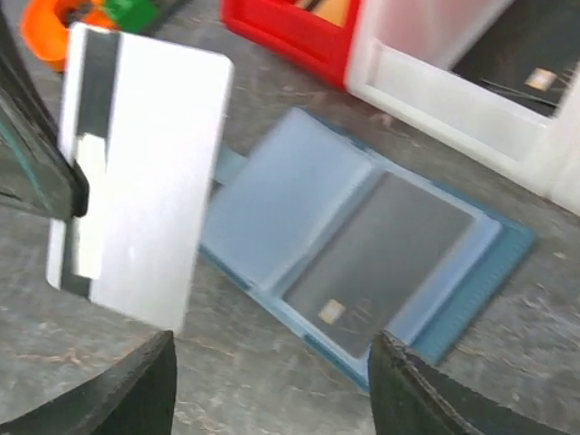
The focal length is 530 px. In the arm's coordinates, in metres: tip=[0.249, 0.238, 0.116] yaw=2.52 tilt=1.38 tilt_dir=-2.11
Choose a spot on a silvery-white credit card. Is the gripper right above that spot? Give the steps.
Silvery-white credit card: at (145, 83)
Where the gripper would land: (363, 418)
Gap right in the picture ≈ -0.024 m
Gap up in the picture ≈ 0.069 m
Picture right, in the arm's axes = (cos(yaw), sin(yaw)) = (cos(2.52), sin(2.52)) = (-0.813, 0.582)
Picture up, in the arm's axes = (-sin(yaw), cos(yaw)) = (-0.582, -0.813)
Move = gap right × picture right + gap up × picture up = -0.024 × (-0.813, 0.582) + 0.069 × (-0.582, -0.813) = (-0.021, -0.070) m
Target = tip + move = (0.249, 0.238) + (-0.021, -0.070) = (0.228, 0.168) m
Length of the move = √((-0.021)² + (-0.070)²) = 0.073 m
Lined up (within 0.02 m)? 0.073 ≥ 0.02, so no
